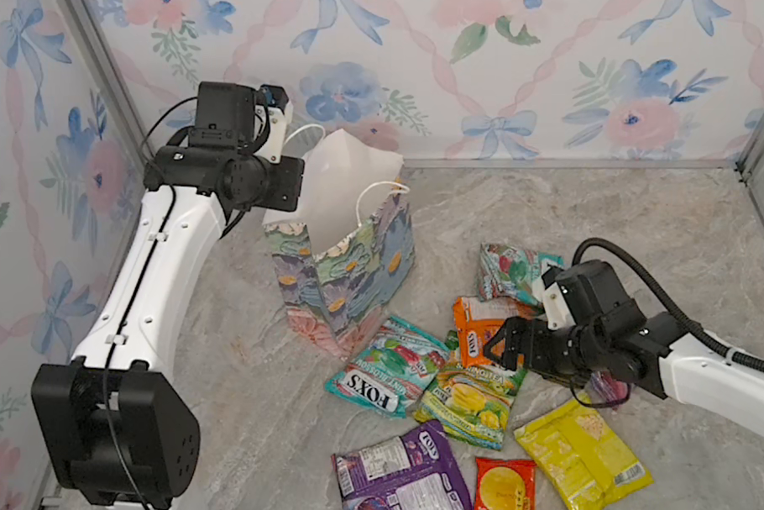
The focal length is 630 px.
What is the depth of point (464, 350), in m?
0.95
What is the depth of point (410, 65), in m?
1.10
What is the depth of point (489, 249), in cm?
106.8
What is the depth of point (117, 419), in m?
0.49
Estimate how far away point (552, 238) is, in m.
1.13
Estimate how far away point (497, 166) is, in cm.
124.4
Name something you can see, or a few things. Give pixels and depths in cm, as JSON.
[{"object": "yellow-green Fox's candy packet", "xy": [471, 405], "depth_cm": 88.8}, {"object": "green Fox's candy packet", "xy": [394, 374], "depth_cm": 91.4}, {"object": "large purple snack packet", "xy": [396, 487], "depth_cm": 82.0}, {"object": "red snack packet", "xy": [504, 490], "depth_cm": 83.5}, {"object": "yellow snack packet", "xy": [594, 466], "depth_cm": 83.9}]
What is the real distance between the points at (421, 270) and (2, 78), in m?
0.67
